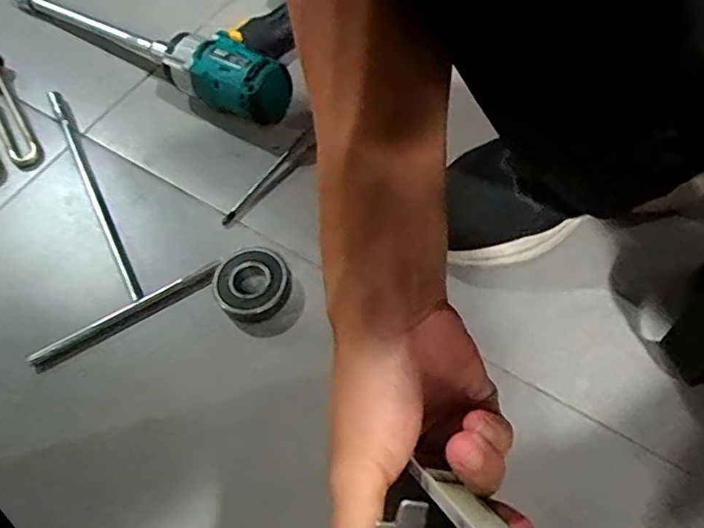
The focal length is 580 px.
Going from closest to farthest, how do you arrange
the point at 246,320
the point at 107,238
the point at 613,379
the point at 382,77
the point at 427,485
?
the point at 427,485, the point at 382,77, the point at 613,379, the point at 246,320, the point at 107,238

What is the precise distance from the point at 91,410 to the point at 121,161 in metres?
0.240

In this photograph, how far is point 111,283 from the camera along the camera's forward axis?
485 millimetres

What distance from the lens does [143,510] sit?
39.9 centimetres

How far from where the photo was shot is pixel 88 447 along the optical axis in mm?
427

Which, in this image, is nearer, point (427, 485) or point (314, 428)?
point (427, 485)

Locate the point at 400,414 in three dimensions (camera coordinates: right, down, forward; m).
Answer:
(0.019, 0.058, 0.224)

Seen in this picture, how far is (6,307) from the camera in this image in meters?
0.488

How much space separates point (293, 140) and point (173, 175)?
11.7cm

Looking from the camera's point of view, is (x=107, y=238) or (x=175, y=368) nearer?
(x=175, y=368)

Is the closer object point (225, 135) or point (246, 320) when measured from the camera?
point (246, 320)

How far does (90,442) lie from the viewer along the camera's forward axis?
0.429 m

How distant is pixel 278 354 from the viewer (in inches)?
17.76

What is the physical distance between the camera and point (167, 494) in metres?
0.402

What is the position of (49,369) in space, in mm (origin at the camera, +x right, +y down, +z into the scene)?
(-236, 83, 461)

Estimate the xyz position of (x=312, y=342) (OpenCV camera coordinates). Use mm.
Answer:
(-30, 61, 454)

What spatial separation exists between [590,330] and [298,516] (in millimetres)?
248

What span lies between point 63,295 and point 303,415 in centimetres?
22.9

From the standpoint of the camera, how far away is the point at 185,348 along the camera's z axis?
1.497ft

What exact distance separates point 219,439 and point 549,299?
269mm

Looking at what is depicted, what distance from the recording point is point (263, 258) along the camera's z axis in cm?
47.7

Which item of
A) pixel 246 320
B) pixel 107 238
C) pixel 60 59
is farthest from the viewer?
pixel 60 59

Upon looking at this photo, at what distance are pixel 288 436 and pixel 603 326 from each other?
24.5 cm
